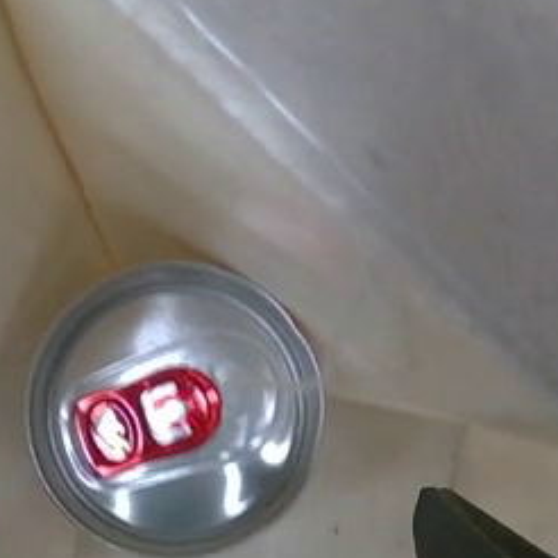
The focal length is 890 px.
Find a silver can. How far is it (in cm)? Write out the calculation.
Location: (175, 395)
Edges: (28, 409), (323, 409)
Span in pixels = 323 - 28 = 295 px
Real span ≈ 5.0 cm
Distance from the camera = focal length · real span / span in pixels = 890 · 5.0 / 295 = 15.1 cm
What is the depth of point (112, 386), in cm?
15.1
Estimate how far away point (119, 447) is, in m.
0.151
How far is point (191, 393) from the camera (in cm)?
15.1
